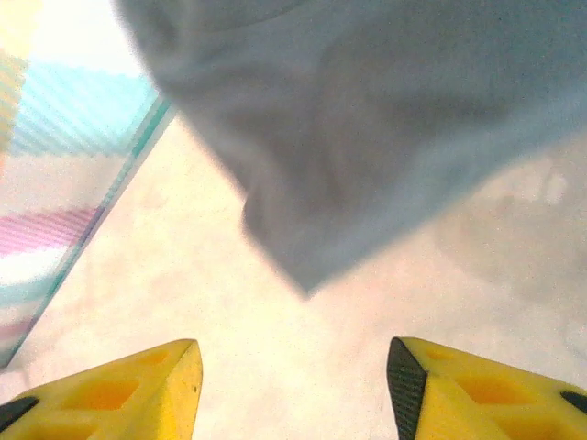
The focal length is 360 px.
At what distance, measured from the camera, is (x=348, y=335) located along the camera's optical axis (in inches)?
7.23

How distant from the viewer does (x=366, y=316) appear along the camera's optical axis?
0.576ft

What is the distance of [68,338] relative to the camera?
0.46 m

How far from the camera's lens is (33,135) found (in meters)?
0.24

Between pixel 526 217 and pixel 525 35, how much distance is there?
0.06 metres

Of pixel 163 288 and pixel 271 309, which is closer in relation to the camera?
pixel 271 309

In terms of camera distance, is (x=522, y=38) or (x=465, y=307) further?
(x=465, y=307)

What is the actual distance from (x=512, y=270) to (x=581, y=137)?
1.97 inches

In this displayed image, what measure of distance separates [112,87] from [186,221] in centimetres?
10.0

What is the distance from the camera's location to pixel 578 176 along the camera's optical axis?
0.385 ft

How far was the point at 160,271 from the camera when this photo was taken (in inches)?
11.43

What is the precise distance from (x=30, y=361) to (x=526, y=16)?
755 millimetres

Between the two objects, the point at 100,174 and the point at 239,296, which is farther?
the point at 100,174

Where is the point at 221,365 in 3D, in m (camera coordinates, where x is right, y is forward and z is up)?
(-0.048, 0.256, -0.103)

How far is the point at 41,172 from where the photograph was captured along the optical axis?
0.28 metres

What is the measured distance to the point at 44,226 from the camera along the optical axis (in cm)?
34.7

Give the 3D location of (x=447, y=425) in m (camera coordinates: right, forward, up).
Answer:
(0.027, 0.061, -0.035)
